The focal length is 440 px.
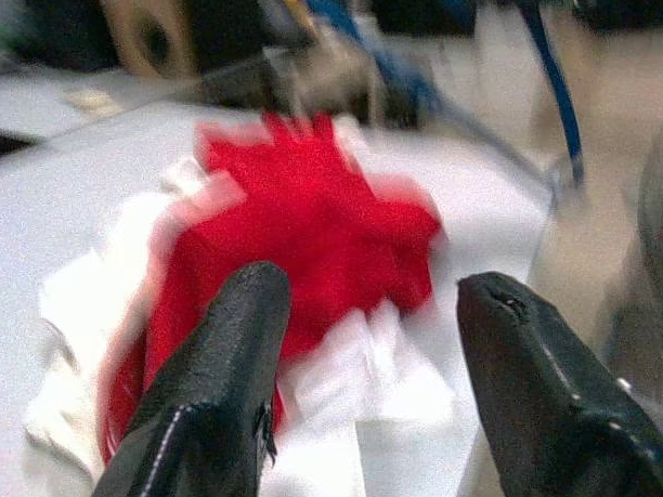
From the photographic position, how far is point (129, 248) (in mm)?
310

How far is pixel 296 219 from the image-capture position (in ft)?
0.822

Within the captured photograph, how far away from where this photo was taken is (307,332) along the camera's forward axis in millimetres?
245

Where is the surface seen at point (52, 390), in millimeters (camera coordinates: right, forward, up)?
(-183, 287, -93)

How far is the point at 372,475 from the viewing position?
23.7cm

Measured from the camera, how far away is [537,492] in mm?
64

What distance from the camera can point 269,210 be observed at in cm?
24.6

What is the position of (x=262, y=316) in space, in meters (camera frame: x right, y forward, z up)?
(-0.012, 0.075, -0.012)

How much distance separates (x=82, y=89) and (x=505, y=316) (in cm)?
105.1

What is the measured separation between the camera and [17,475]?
0.823 feet

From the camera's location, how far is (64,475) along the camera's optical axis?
0.821 ft

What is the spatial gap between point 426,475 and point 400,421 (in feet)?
0.113

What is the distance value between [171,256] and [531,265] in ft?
0.998

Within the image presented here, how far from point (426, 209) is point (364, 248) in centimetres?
6.1

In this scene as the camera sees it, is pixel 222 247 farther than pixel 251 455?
Yes

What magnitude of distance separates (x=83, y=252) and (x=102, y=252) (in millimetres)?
112

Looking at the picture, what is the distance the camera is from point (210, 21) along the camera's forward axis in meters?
0.899

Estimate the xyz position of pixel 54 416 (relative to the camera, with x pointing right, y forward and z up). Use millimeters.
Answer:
(-168, 266, -102)

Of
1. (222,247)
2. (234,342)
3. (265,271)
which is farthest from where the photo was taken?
(222,247)

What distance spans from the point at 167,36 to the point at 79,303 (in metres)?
0.805

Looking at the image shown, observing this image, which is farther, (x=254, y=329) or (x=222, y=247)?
(x=222, y=247)

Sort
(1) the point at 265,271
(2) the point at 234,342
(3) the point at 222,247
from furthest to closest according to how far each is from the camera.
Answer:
(3) the point at 222,247
(1) the point at 265,271
(2) the point at 234,342

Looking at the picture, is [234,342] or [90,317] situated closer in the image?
[234,342]
